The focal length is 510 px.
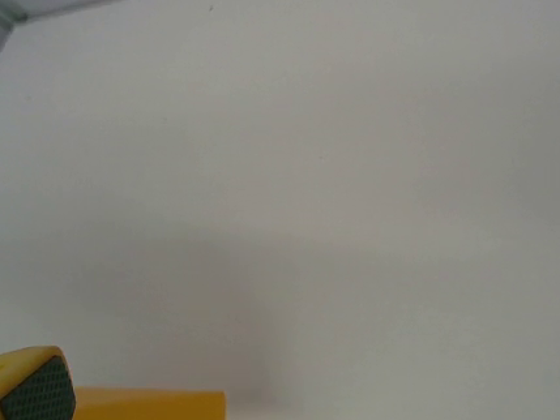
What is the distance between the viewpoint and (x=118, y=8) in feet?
2.188

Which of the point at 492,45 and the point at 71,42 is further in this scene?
the point at 71,42

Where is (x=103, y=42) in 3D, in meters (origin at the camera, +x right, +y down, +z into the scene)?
(-0.222, -0.213, 0.646)

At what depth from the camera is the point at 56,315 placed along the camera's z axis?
1.582 feet

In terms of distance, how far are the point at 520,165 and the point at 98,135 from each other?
437 mm

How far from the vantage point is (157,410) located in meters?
0.237

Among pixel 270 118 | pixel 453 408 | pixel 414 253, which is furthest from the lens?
pixel 270 118

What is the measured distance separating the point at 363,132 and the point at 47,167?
1.264ft

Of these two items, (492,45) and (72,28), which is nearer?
(492,45)

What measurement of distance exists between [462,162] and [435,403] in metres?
0.154

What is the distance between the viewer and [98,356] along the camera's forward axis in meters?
0.436

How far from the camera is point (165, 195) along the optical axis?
0.473 metres

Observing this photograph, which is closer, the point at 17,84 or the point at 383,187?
the point at 383,187

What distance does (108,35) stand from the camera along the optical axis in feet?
2.128

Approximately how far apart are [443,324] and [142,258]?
26.5cm

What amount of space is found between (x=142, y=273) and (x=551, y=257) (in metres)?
0.318

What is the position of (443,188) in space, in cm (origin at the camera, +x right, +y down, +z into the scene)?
(11.0, -1.5, 33.7)

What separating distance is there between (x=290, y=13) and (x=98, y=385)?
0.371 meters

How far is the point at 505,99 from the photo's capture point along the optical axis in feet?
1.107

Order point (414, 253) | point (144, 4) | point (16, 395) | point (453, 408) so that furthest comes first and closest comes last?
point (144, 4) > point (414, 253) > point (453, 408) > point (16, 395)

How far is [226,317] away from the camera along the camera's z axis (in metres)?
0.386

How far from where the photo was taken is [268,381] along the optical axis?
349 mm

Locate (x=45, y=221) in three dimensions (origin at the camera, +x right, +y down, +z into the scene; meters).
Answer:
(-0.246, 0.011, 0.552)
